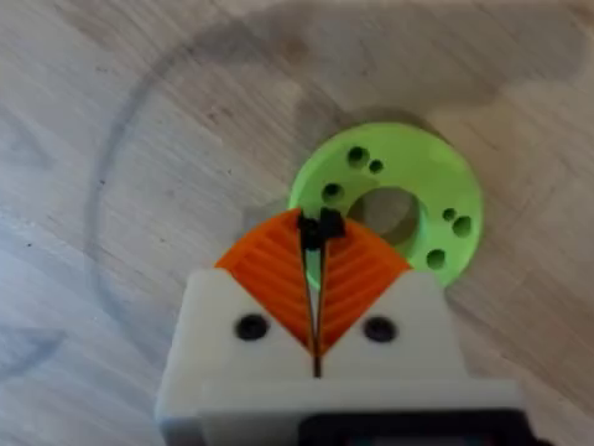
### Compute the depth of the lime-green disc at (437,186) in camera coordinates. Report lengths in mm. Answer in a sentence.
The lime-green disc at (437,186) appears at a camera distance of 205 millimeters.

### From this vantage point, how far off is the spot at (438,112) (mm)? Answer in a sentence.
Looking through the camera, the spot at (438,112) is about 215 millimeters away.

### Find the distance between the lime-green disc at (437,186) and the spot at (465,131). Report lengths in mm. Answer in a sentence.
In the real scene, the lime-green disc at (437,186) and the spot at (465,131) are separated by 36 millimeters, point to point.

### Compute the depth of the spot at (483,69) in camera coordinates. Report lengths in mm. Answer in a sentence.
The spot at (483,69) lies at roughly 210 millimeters from the camera.

